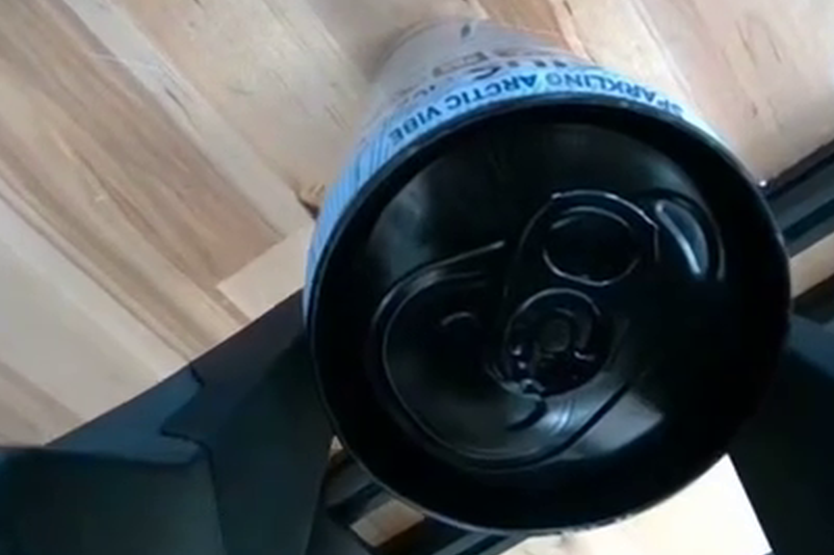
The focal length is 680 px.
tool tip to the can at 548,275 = 3.3 cm
